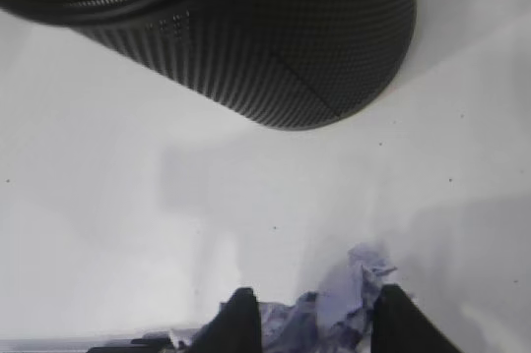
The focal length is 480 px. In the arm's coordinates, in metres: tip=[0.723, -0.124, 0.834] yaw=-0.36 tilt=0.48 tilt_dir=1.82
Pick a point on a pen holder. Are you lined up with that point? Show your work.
Pen holder: at (294, 55)
Where the gripper would land: (347, 269)
Gap right in the image ~ 0.001 m
Gap up in the image ~ 0.058 m
Image right, in the arm's axes = (cos(yaw), sin(yaw)) = (cos(-0.36), sin(-0.36)) = (0.936, -0.352)
Image up, in the arm's axes = (-sin(yaw), cos(yaw)) = (0.352, 0.936)
Move = gap right * image right + gap up * image up = 0.001 * (0.936, -0.352) + 0.058 * (0.352, 0.936) = (0.021, 0.054) m
New position = tip + move = (0.723, -0.124) + (0.021, 0.054) = (0.744, -0.070) m
Length of the move = sqrt(0.021**2 + 0.054**2) = 0.058 m
Lined up (within 0.02 m)? 0.058 >= 0.02, so no
